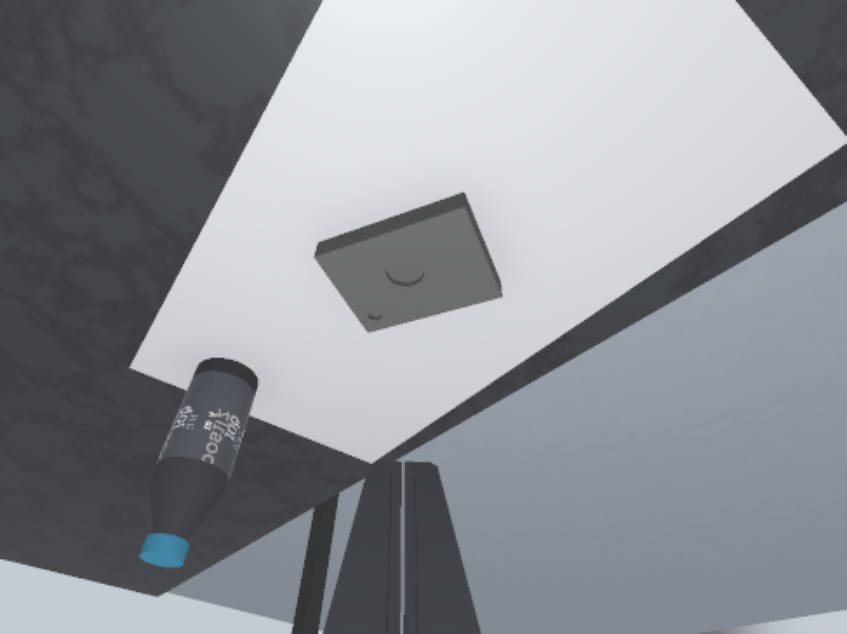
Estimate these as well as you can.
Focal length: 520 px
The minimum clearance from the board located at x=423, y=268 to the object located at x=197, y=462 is 5.2 in.
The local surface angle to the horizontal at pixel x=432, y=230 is 1°.
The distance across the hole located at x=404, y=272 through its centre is 1.0 in.
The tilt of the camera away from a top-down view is 46°.
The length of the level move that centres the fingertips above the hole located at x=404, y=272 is 4.8 in.
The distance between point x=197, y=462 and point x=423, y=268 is 8.8 in.
